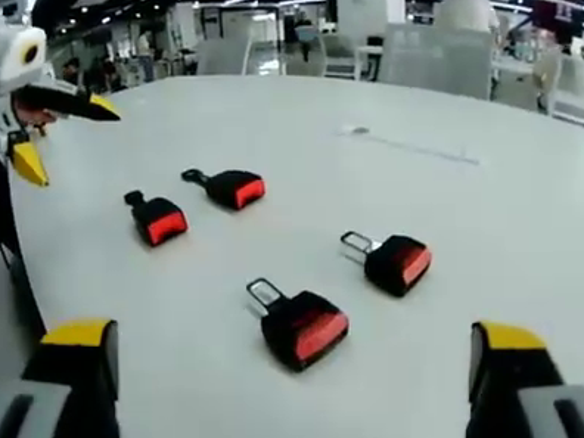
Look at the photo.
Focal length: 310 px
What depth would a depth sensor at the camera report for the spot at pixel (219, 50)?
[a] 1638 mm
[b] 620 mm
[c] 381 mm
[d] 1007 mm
a
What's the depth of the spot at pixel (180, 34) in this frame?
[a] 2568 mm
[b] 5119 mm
b
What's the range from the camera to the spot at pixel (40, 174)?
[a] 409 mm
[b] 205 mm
b
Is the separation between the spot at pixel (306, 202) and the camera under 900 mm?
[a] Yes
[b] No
a
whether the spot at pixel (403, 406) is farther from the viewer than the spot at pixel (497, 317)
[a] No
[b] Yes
a
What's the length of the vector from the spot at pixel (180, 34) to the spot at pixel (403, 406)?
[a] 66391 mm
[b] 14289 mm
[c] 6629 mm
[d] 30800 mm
c
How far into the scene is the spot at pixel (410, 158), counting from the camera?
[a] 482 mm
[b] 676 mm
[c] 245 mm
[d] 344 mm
a
